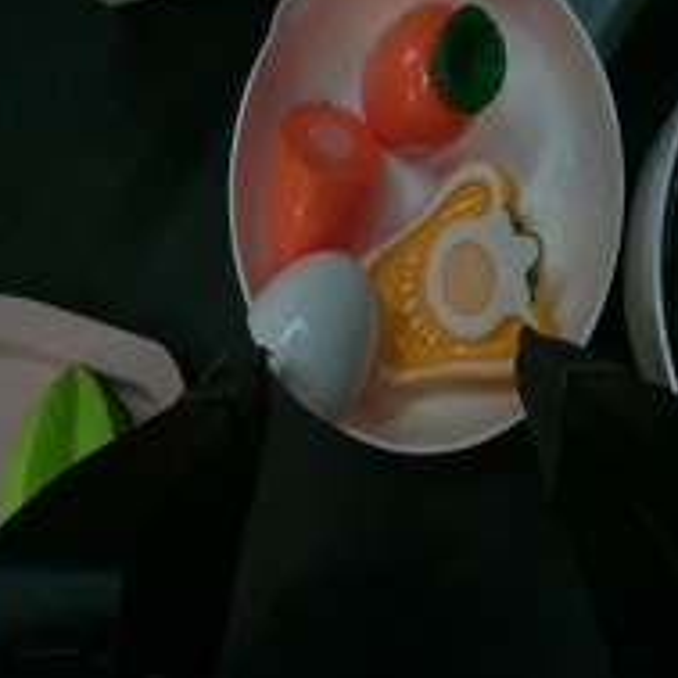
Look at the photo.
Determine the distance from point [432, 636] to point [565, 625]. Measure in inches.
1.7
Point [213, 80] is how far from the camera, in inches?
8.4
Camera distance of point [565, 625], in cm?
18.2
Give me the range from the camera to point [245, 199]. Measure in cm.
17.6
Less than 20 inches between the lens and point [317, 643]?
yes
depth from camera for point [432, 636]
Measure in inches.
7.6
